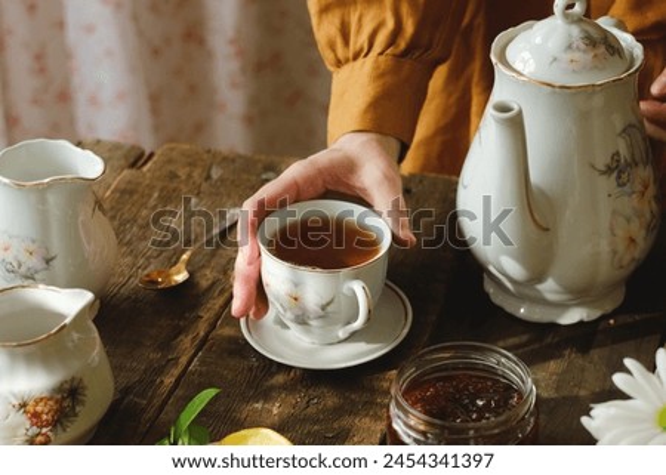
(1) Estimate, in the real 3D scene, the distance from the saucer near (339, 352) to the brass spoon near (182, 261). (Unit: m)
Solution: 0.191 m
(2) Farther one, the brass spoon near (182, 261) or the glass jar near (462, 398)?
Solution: the brass spoon
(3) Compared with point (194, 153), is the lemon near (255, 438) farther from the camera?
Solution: no
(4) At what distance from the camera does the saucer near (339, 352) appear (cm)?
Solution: 136.3 cm
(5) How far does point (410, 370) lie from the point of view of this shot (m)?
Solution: 1.269 m
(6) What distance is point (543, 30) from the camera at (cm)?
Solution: 132.7 cm
